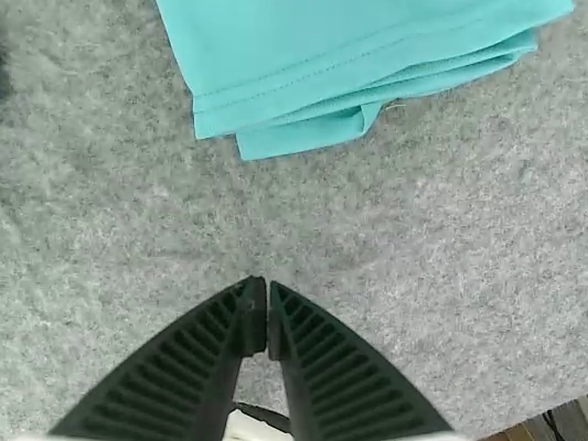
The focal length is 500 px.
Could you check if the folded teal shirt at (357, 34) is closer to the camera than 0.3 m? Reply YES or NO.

YES

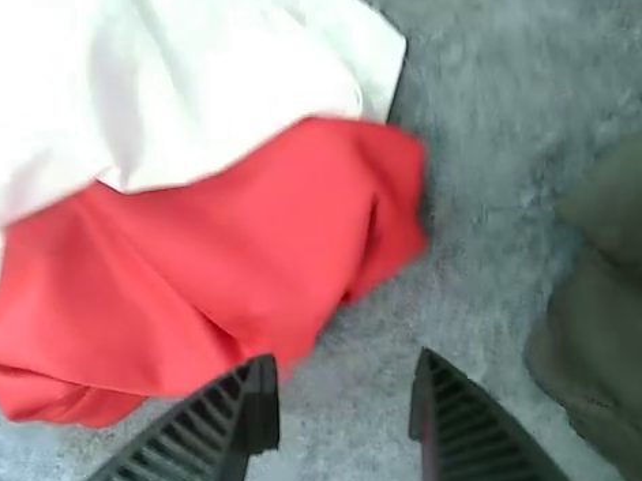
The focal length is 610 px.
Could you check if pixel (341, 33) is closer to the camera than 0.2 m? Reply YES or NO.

NO

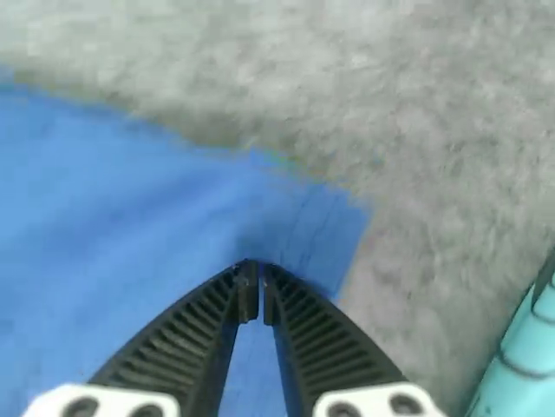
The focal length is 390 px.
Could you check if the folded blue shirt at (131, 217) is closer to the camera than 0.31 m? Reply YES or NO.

YES

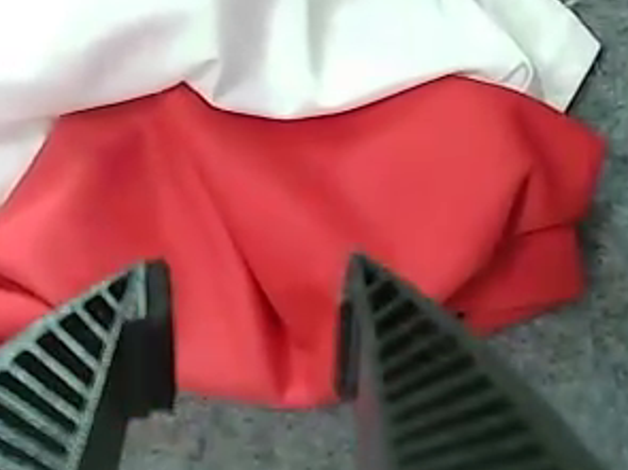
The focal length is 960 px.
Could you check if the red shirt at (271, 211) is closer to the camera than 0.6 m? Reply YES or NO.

YES

